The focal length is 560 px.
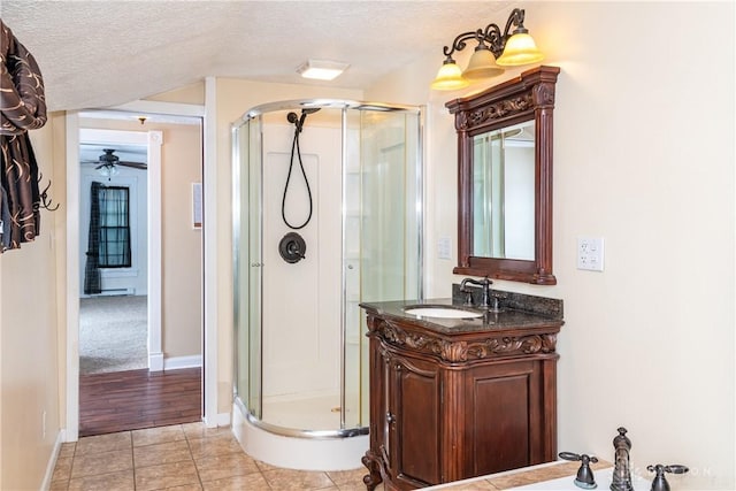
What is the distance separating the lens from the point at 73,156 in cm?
342

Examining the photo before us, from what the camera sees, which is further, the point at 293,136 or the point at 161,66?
the point at 293,136

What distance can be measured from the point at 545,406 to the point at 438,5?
1700mm

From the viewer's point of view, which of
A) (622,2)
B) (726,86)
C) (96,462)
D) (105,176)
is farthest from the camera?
(105,176)

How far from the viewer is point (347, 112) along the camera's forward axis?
3.13 metres

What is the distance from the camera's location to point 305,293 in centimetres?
395

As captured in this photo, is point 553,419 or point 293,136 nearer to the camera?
point 553,419

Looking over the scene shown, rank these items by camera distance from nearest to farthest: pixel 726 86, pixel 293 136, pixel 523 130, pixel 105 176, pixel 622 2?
1. pixel 726 86
2. pixel 622 2
3. pixel 523 130
4. pixel 293 136
5. pixel 105 176

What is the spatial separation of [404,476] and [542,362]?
710 mm

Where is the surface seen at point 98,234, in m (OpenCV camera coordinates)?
(-4.63, -0.20, 9.66)

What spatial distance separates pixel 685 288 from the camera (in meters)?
1.66

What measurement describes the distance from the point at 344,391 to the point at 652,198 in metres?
2.09

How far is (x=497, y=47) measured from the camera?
2.39m

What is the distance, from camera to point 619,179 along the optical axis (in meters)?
1.91

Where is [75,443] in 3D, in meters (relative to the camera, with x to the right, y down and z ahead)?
(-1.77, 1.19, 3.40)

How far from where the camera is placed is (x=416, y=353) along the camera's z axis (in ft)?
7.05

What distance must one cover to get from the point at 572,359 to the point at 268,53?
86.4 inches

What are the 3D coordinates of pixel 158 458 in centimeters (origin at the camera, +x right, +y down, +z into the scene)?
(-118, 119, 316)

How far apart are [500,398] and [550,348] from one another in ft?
0.94

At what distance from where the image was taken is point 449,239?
2938mm

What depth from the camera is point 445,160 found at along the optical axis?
294cm

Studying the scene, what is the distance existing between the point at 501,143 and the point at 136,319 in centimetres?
660
